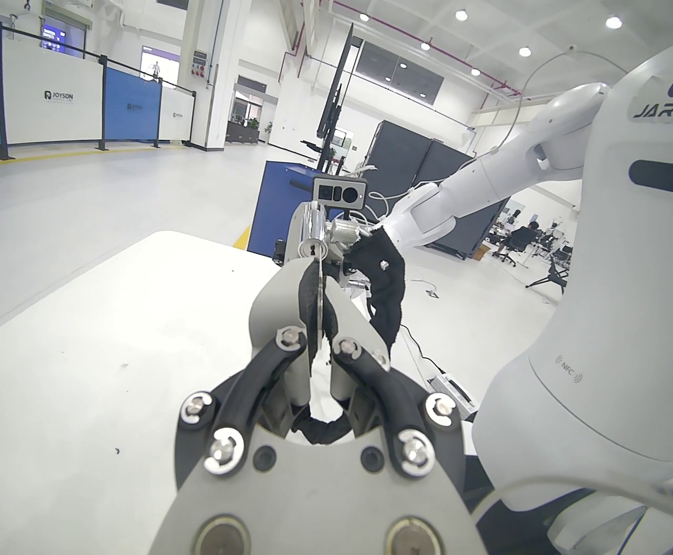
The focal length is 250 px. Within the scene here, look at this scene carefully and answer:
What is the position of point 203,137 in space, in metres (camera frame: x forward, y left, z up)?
(4.917, 2.376, 2.894)

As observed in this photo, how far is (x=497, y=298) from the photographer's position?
3294mm

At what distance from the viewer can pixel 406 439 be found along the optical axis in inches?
2.39

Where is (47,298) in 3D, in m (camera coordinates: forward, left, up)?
(0.374, 0.440, -0.026)

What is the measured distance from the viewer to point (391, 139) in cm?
350.6

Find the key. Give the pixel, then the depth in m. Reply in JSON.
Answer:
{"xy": [318, 302], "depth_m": 0.123}

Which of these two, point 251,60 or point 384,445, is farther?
point 251,60

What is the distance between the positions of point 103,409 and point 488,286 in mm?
4283

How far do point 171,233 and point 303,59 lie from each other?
7.217m

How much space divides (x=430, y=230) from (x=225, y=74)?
233.48 inches

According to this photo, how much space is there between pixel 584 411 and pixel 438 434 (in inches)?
14.17

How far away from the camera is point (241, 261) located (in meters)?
0.686

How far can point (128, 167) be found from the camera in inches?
116.80

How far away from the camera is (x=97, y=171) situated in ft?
8.485

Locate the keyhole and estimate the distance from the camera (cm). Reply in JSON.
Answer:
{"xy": [312, 247], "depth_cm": 16.8}

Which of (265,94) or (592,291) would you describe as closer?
(592,291)

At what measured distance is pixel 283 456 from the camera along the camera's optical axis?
59 mm

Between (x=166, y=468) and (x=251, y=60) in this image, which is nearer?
(x=166, y=468)

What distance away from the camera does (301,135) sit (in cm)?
635.0
